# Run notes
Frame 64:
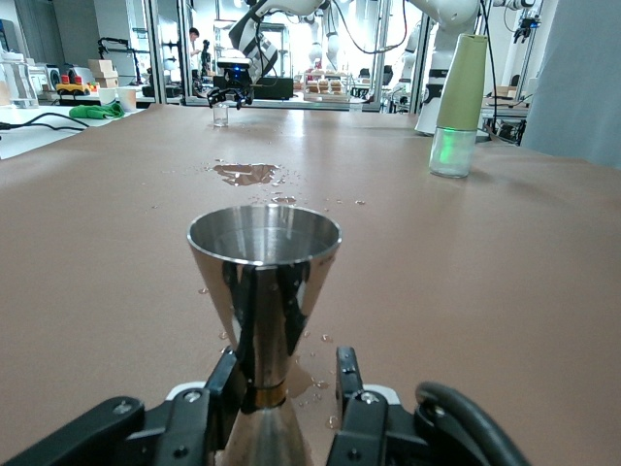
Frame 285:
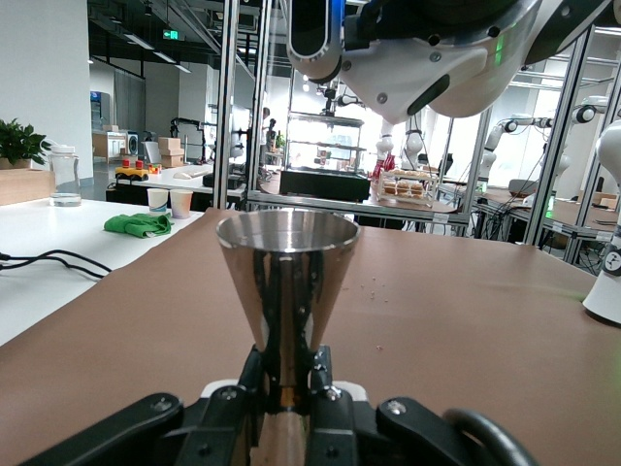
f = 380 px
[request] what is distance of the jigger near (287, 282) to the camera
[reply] About 111 mm
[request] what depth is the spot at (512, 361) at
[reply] About 547 mm
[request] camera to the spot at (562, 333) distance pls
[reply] About 659 mm
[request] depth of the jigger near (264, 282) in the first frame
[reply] About 99 mm
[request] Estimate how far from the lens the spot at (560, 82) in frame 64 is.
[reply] About 1680 mm
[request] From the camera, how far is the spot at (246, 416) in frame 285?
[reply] About 116 mm
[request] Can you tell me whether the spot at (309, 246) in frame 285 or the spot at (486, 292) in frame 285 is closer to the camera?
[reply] The spot at (309, 246) in frame 285
